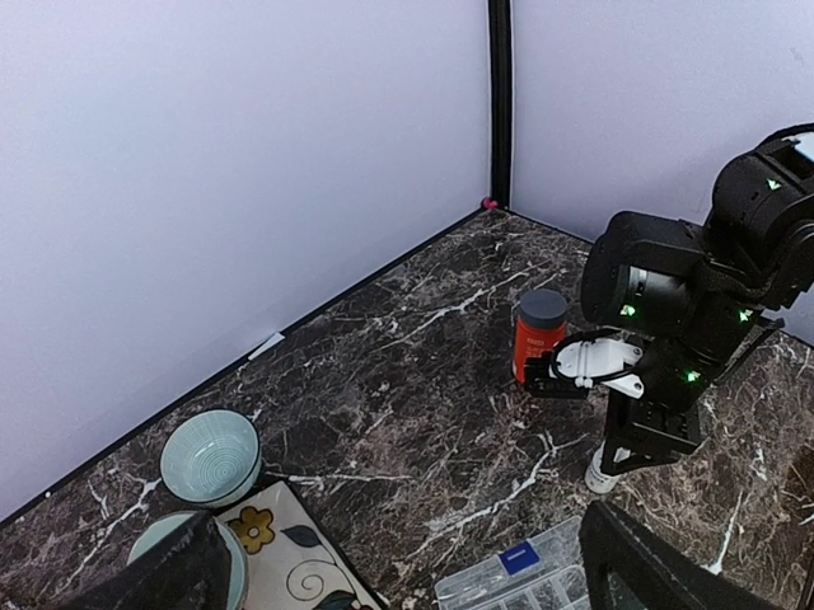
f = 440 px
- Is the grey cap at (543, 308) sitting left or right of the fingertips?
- That's right.
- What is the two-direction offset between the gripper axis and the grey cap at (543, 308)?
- Move 147 mm to the right and 90 mm down.
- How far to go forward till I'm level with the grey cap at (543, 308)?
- About 334 mm.
